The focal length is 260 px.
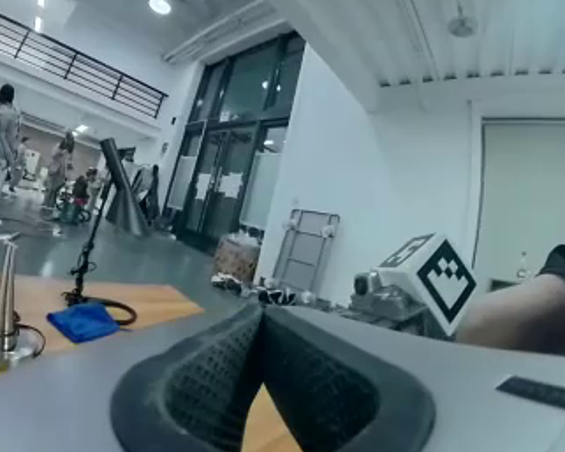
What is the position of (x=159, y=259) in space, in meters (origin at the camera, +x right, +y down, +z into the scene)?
(-1.614, 0.479, 3.330)

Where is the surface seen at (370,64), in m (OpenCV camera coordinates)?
(0.928, -1.608, 2.324)

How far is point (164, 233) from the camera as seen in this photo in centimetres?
481.0

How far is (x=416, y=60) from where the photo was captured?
2122mm

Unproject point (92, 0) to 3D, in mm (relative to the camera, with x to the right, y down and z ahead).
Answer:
(-3444, -3971, 3022)

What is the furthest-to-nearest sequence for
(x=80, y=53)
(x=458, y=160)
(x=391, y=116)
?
(x=80, y=53) → (x=391, y=116) → (x=458, y=160)

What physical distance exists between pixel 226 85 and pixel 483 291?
16.362ft

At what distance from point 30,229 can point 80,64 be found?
134.62 inches

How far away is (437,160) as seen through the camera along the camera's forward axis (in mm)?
2437

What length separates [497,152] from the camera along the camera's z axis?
7.223 feet

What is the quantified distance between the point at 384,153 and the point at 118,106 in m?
4.943

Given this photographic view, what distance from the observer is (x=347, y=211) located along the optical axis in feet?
9.518

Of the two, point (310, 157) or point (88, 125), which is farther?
point (88, 125)

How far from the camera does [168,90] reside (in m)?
4.987

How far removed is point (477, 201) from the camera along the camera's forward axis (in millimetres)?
2213

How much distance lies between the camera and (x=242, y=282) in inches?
130.99

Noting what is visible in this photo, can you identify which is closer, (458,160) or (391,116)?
(458,160)

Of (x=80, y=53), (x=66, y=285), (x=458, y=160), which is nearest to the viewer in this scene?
(x=66, y=285)

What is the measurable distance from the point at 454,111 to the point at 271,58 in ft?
10.056

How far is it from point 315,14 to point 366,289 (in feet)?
7.030

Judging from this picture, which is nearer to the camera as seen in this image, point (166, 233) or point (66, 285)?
point (66, 285)

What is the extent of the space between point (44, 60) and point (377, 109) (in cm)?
563.9

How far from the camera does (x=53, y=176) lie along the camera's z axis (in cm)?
337.3
